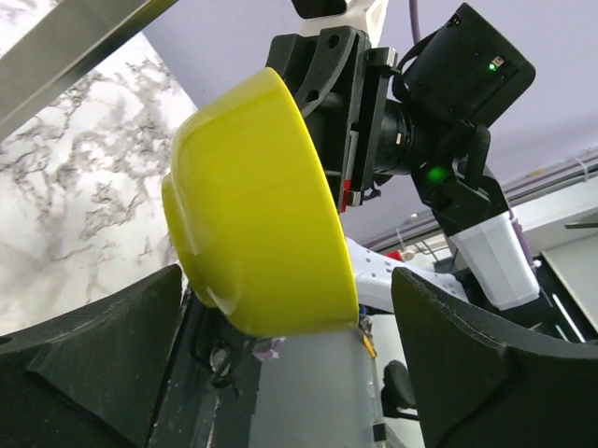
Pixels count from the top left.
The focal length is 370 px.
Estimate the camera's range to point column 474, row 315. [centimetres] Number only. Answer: 9.3
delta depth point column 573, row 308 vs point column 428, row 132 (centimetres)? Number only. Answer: 221.8
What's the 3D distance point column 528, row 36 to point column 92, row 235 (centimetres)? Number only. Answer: 61.7
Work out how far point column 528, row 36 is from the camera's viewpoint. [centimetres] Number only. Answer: 52.3
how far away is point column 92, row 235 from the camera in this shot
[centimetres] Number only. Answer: 30.6
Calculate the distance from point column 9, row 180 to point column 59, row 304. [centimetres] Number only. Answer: 9.6
